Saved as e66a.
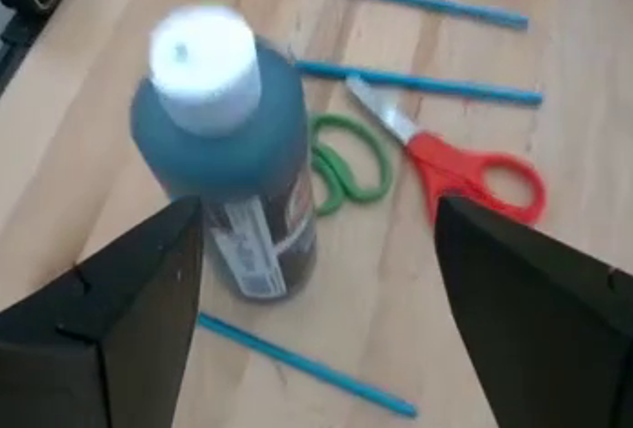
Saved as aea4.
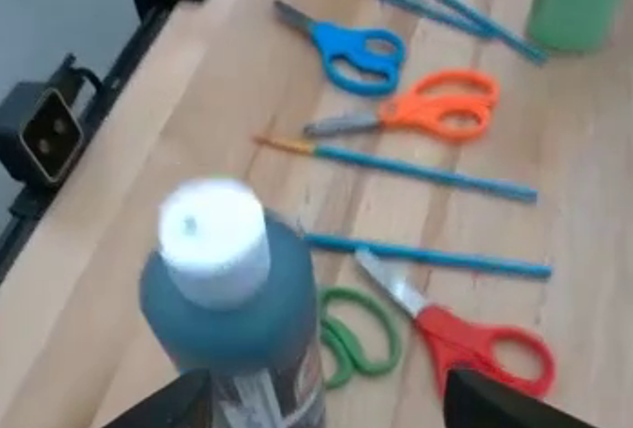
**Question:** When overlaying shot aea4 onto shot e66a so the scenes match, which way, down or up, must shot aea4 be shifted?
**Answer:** up

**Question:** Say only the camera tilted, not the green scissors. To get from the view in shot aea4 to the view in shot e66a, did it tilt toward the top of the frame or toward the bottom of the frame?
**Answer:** toward the bottom of the frame

